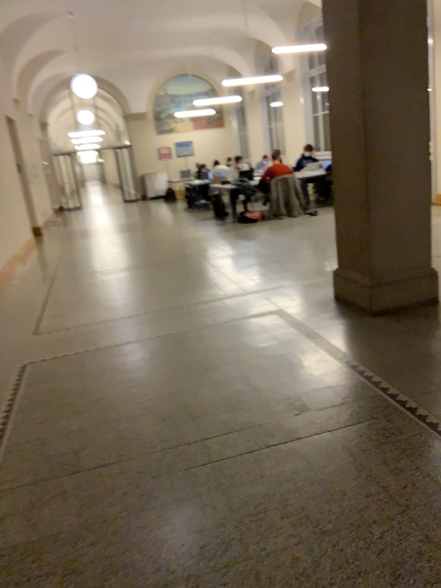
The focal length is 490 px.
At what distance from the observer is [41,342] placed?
419 cm

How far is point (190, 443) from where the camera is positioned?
244cm

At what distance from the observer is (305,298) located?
14.5ft

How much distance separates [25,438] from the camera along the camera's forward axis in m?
2.70

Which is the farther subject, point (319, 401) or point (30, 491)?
point (319, 401)

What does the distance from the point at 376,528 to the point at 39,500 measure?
141 cm

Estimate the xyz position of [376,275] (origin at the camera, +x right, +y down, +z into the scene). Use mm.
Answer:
(1226, -93, 3838)

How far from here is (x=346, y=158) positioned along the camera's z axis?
3.73m

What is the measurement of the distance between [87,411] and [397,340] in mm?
2064

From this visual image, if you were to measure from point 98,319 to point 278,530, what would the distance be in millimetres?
3158

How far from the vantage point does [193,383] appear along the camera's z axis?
3.09 m

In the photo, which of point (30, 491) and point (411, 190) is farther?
point (411, 190)

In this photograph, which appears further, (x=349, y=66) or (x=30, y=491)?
(x=349, y=66)

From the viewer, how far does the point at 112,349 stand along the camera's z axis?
3.85 meters

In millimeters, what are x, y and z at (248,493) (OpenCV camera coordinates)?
(118, 853, 2035)

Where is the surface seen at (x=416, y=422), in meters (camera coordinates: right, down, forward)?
(0.94, 0.64, 2.35)

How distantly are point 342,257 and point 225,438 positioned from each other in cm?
224

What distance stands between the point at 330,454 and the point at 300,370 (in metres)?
0.90

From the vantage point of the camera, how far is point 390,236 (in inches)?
148

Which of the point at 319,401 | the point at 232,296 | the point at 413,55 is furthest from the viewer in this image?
the point at 232,296

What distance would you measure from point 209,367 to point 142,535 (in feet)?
4.91

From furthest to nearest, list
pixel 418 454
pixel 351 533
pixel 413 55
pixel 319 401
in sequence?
pixel 413 55, pixel 319 401, pixel 418 454, pixel 351 533

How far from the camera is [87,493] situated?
7.09 feet
